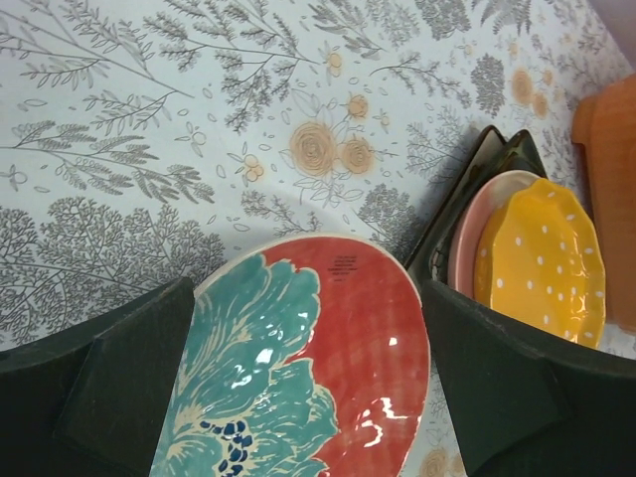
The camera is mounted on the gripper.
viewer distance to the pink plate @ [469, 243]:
32cm
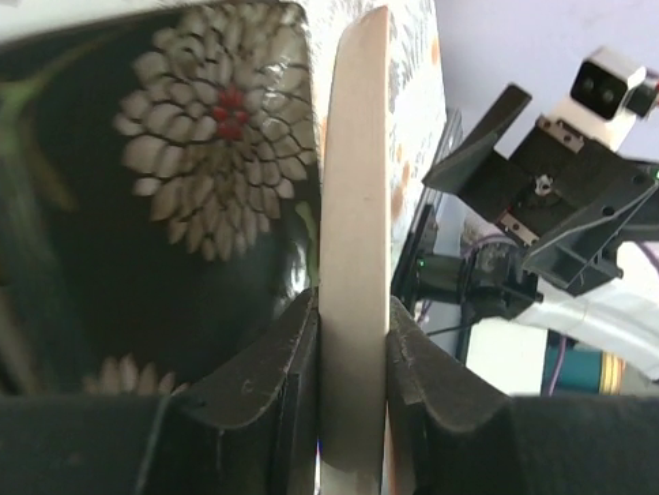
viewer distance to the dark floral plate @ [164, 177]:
22cm
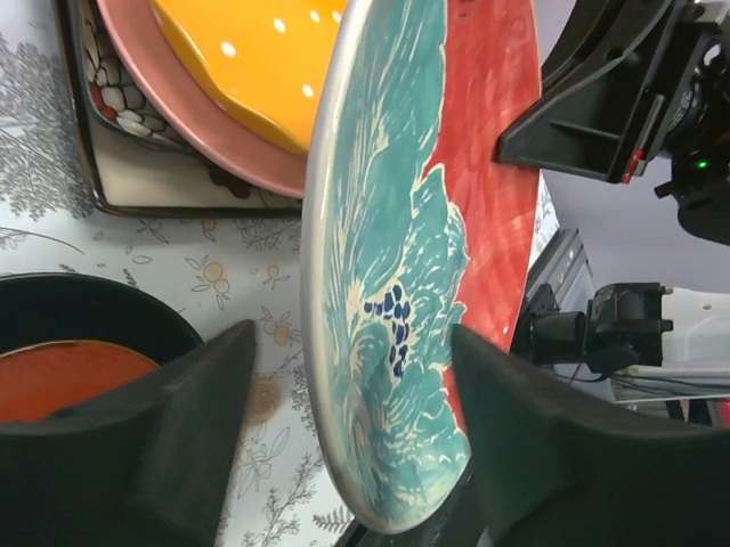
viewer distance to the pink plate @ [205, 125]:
22cm
